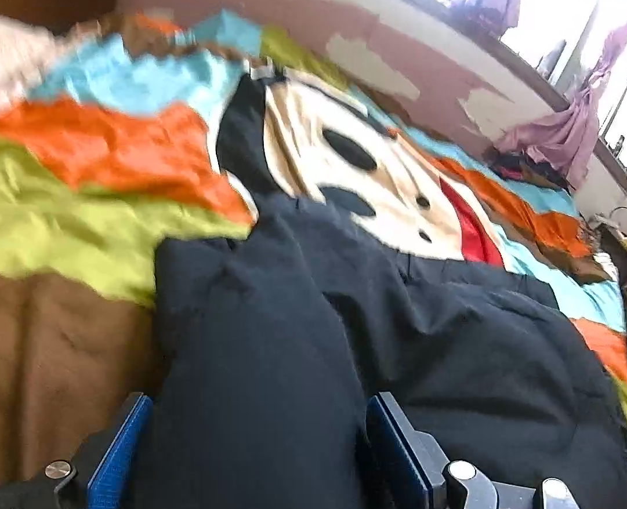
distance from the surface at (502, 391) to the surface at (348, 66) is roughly 134.1 cm
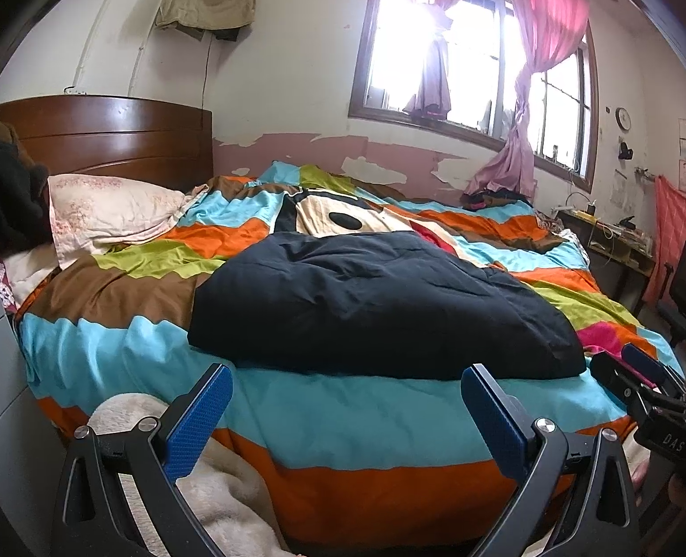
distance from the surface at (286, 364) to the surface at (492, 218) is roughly 135.9 cm
